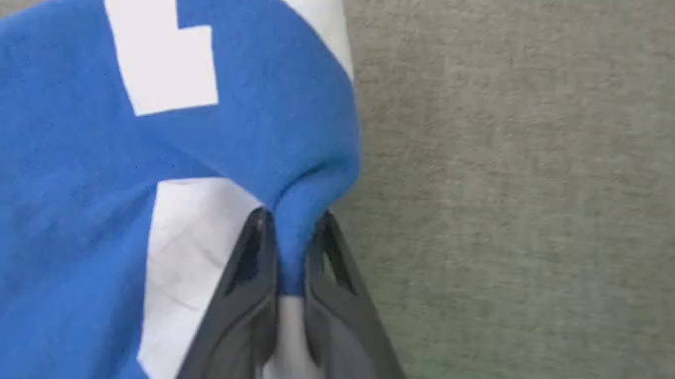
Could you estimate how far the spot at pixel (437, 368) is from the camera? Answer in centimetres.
13.4 centimetres
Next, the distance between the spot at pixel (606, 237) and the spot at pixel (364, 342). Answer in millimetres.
101 millimetres
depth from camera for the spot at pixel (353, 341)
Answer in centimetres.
7.0 centimetres
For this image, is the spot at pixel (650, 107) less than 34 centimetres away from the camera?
Yep
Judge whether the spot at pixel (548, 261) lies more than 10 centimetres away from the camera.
Yep
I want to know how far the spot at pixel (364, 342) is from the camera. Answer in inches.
2.7 inches
